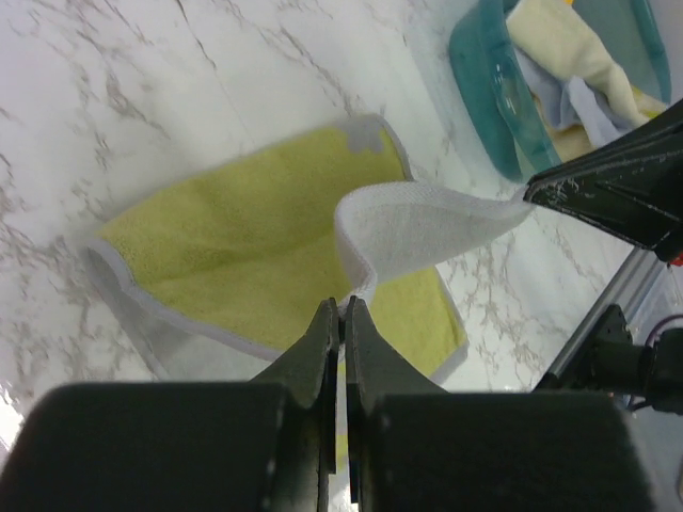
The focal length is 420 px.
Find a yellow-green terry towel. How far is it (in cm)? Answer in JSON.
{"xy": [221, 266], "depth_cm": 29.1}
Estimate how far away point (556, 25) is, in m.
0.444
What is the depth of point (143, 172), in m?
0.274
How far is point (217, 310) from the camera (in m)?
0.281
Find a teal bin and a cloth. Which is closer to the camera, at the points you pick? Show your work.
Teal bin: pixel (496, 96), depth ≈ 39.7 cm
Cloth: pixel (546, 29), depth ≈ 44.3 cm
Comparison: 39.7 < 44.3
Answer: teal bin
